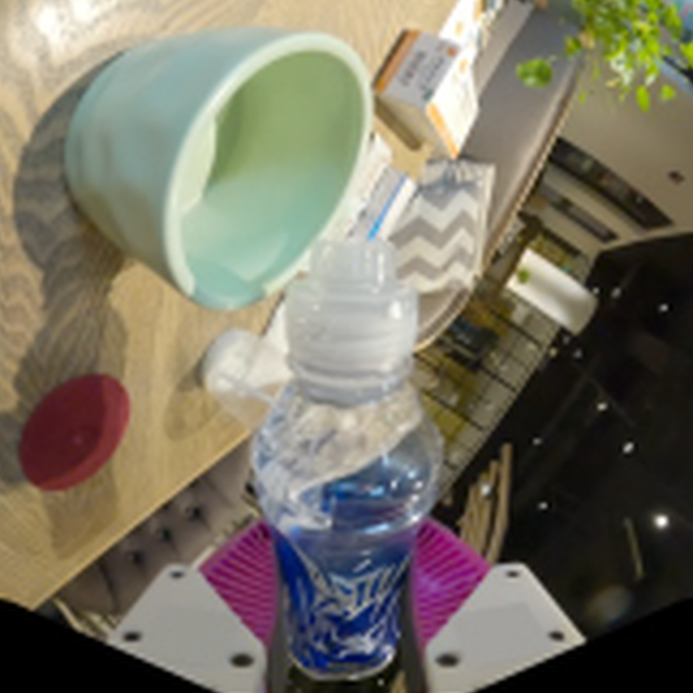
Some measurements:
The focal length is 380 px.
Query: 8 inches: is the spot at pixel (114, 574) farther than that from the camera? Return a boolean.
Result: True
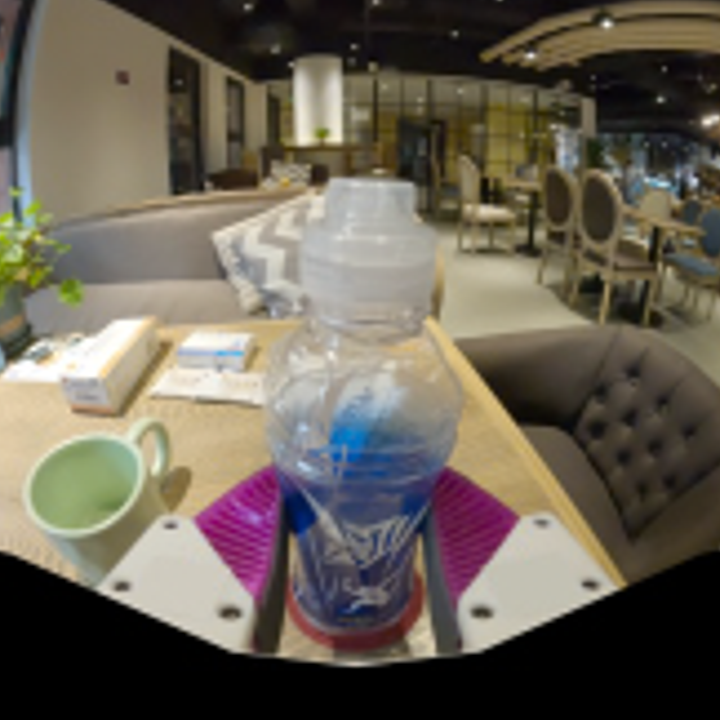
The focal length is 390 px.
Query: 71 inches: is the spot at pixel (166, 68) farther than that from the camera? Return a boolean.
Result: True
